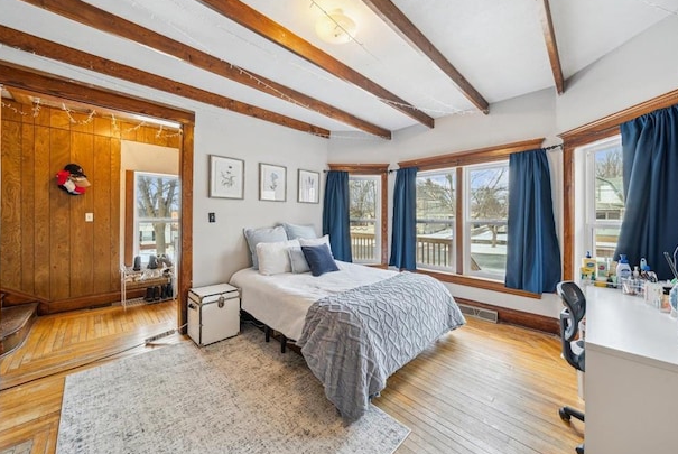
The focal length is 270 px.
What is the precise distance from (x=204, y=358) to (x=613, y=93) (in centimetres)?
422

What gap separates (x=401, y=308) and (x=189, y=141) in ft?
9.17

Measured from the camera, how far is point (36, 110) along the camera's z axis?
129 inches

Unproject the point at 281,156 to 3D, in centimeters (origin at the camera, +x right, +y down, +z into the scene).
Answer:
(-80, -99, 380)

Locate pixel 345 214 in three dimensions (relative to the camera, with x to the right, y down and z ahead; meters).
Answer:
(0.12, -0.20, 4.30)

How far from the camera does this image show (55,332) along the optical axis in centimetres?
296

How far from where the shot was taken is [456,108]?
3.38 m

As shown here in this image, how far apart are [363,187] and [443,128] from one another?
4.85ft

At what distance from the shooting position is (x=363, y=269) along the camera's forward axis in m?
3.25

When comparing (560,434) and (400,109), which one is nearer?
(560,434)

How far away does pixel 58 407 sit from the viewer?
73.5 inches

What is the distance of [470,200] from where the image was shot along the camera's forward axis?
11.9 ft

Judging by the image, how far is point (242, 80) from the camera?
2565 millimetres

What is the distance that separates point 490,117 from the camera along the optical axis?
10.8ft

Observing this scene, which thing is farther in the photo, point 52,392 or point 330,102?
point 330,102

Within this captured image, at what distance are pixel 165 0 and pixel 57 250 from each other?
11.4 ft

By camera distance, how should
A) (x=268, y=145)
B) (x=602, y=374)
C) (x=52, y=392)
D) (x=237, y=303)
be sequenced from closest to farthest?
1. (x=602, y=374)
2. (x=52, y=392)
3. (x=237, y=303)
4. (x=268, y=145)

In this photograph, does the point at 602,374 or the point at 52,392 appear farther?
the point at 52,392

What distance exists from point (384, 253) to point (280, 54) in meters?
3.03

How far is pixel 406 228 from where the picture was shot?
158 inches

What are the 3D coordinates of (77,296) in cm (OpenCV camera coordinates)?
(-338, 90, 359)

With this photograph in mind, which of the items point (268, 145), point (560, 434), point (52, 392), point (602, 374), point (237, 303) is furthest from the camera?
point (268, 145)

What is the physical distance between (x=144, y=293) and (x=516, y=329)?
505 cm
